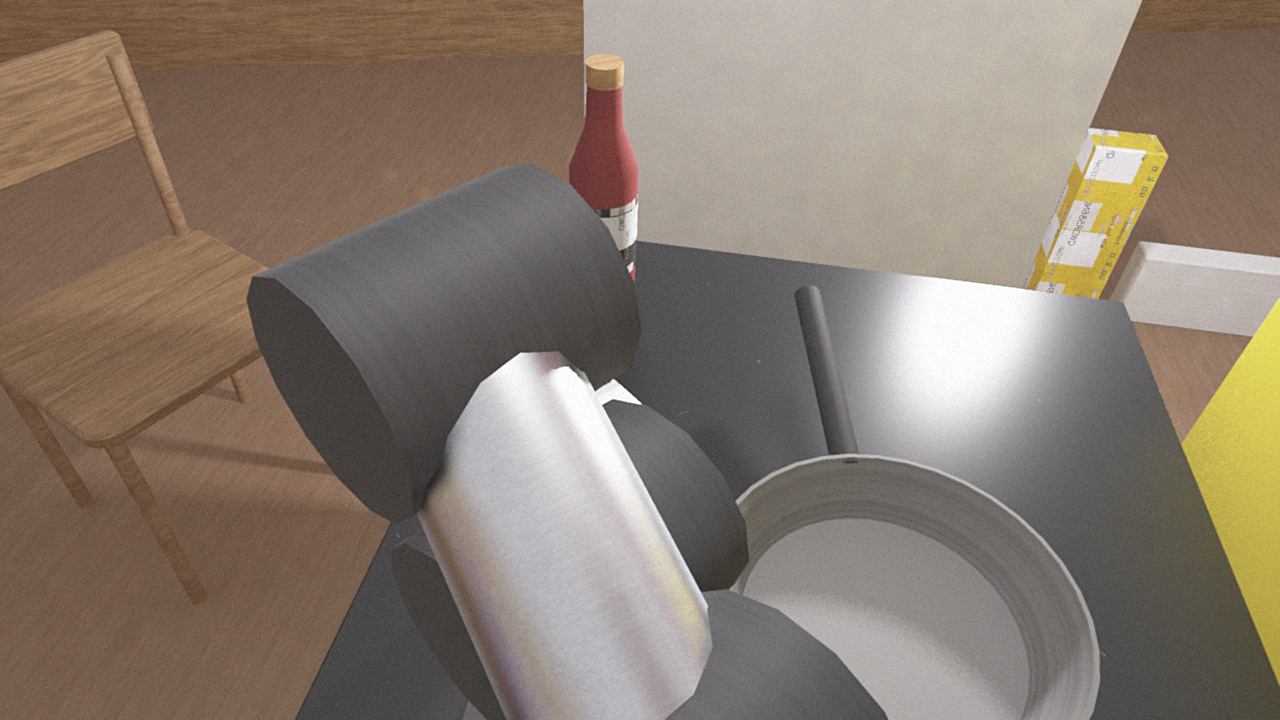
lens-to-pan at (916, 576) distance (inches) ... 23
distance camera to point (816, 459) (inches) ... 24
point (734, 527) z distance from camera (inches) ... 14
3D distance between point (972, 667) and the pan at (916, 576) (inches) ... 3
point (760, 110) depth value (inches) ... 43
depth reading for point (967, 589) (inches) ... 23
nearer to lens (point (697, 582) / point (972, 667)) ... point (697, 582)
point (1042, 396) camera depth (inches) ... 29
